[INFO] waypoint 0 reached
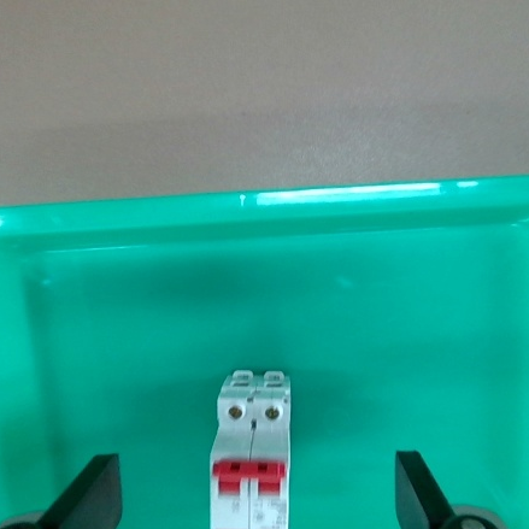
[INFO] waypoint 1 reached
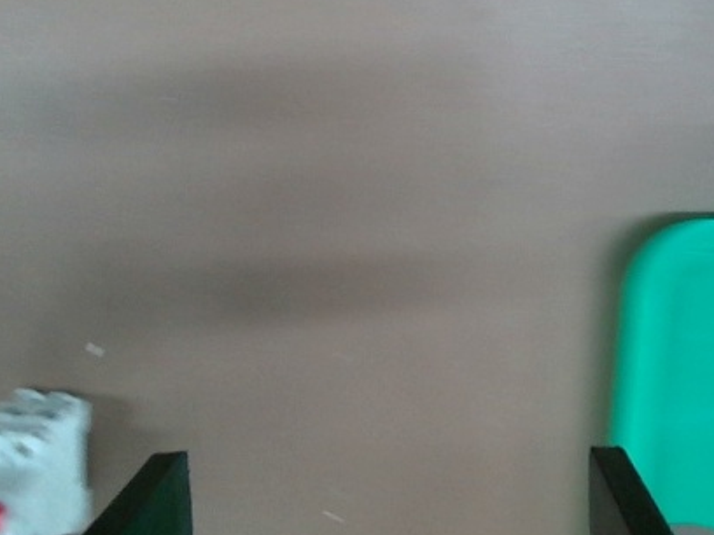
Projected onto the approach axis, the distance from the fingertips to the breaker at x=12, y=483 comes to 14 centimetres.
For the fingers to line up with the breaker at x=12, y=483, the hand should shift 18 centimetres to the left.
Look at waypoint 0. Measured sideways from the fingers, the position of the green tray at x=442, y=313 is 10 centimetres to the right.
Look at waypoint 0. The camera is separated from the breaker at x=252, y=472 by 20 centimetres.
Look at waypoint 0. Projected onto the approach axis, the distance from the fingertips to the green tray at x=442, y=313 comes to 10 centimetres.
